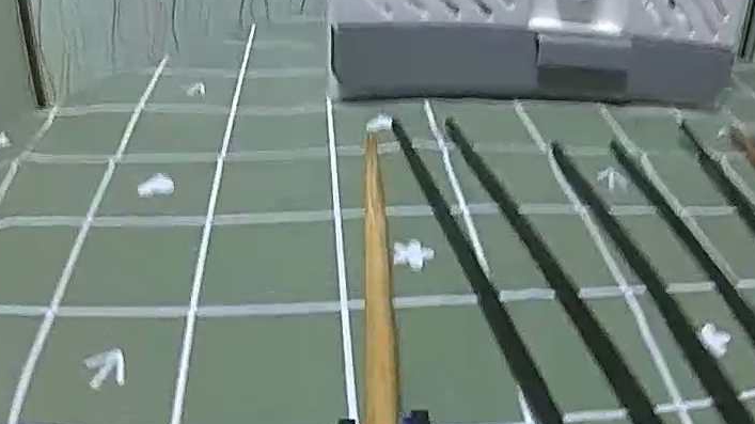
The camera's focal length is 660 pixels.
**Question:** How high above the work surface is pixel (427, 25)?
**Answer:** Its height is 40 mm.

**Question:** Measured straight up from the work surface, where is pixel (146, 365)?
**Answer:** It's 0 mm up.

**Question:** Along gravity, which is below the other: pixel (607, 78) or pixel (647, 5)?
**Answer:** It's pixel (607, 78).

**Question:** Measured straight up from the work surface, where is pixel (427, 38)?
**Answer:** It's 34 mm up.

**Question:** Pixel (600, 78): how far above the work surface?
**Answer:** It's 16 mm up.

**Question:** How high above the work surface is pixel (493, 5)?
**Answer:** It's 51 mm up.

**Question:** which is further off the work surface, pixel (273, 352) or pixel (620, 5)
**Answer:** It's pixel (620, 5).

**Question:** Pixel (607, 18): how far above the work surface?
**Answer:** It's 48 mm up.

